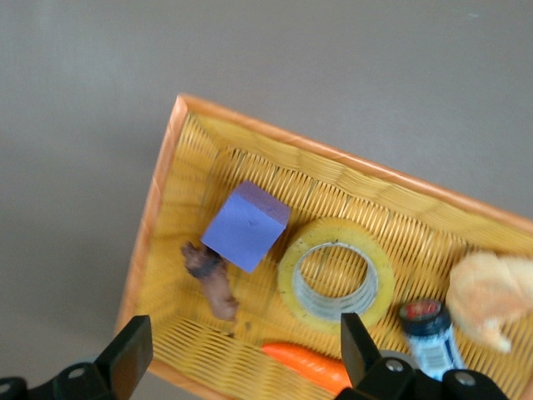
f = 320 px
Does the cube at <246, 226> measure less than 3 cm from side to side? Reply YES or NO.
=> NO
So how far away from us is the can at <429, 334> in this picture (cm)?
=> around 30.5 cm
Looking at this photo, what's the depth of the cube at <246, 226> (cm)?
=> around 29.9 cm
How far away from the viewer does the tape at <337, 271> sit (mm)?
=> around 360 mm
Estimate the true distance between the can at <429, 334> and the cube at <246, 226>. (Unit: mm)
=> around 203 mm
